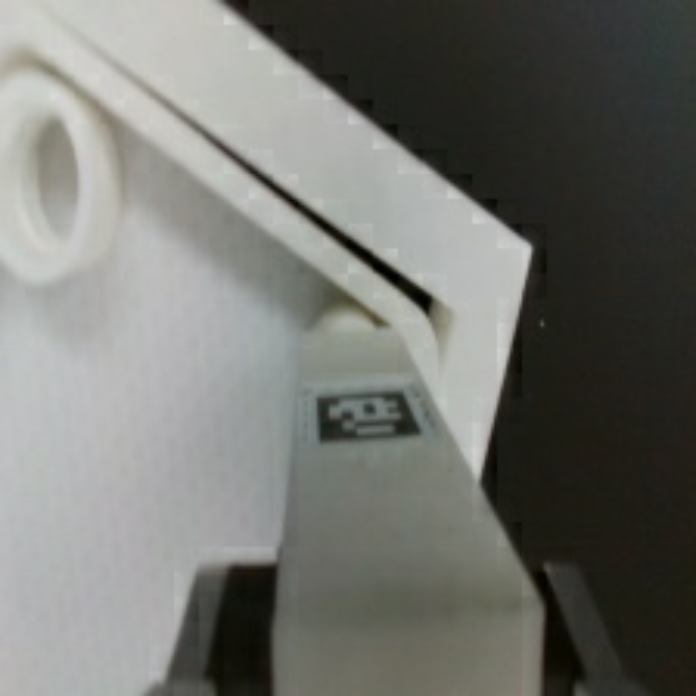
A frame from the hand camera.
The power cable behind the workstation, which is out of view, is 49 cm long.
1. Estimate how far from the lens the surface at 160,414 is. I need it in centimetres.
18.1
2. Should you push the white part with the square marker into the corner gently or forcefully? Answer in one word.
Gently
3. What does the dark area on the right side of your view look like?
It is a plain, nearly black surface with no large objects on it.
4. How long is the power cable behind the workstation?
49 cm long
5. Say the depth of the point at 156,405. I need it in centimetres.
18.1
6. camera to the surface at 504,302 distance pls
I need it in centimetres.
16.4
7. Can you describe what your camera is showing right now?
A white block-like part with a black-and-white square marker sits in the corner of a white panel with a raised rim, with a white ring at the left and a dark area to the right.
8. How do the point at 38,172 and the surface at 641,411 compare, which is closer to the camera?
point at 38,172
